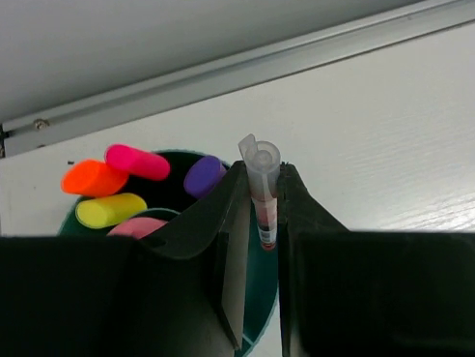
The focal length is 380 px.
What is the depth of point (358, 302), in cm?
3.0
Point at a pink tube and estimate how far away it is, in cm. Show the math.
Position in the image: (142, 163)
Opposite edges: (105, 153), (169, 171)
Span in the image = √((169 − 105)² + (171 − 153)²) = 66 px
Real span ≈ 4.0 cm
Depth = focal length × real span / span in the image = 380 × 4.0 / 66 = 23.0 cm
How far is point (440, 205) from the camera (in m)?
0.343
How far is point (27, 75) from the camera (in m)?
0.367
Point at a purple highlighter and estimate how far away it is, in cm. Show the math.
Position in the image: (204, 175)
Opposite edges: (188, 193), (218, 159)
Span in the image = √((218 − 188)² + (193 − 159)²) = 45 px
Real span ≈ 2.6 cm
Depth = focal length × real span / span in the image = 380 × 2.6 / 45 = 22.0 cm
